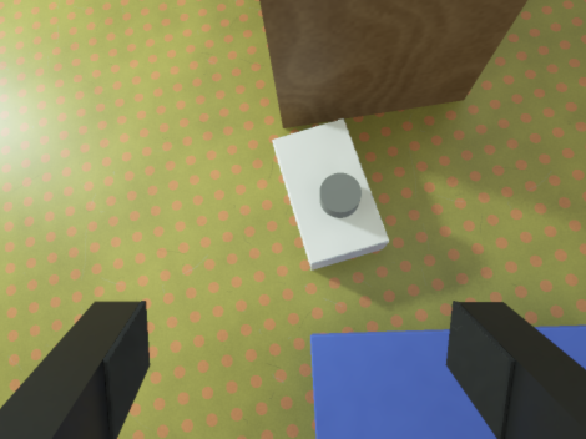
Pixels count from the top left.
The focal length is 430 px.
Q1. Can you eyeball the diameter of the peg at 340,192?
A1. 0.7 in.

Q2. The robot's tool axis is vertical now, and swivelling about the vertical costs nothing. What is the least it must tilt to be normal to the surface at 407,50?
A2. 90 degrees.

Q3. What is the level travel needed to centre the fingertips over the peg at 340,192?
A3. 2.3 in.

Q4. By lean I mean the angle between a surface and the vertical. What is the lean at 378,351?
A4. 90 degrees.

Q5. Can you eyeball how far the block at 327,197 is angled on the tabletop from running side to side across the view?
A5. 74 degrees.

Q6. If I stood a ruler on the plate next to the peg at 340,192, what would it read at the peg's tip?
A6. 0.4 in.

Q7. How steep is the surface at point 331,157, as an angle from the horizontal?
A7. 0 degrees.

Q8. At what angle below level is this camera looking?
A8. 76 degrees.

